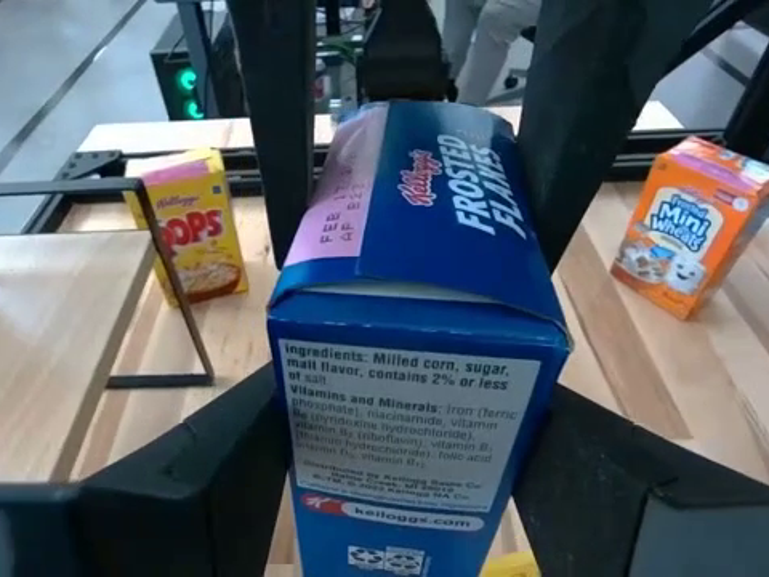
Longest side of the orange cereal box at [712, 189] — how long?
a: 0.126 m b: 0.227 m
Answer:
a
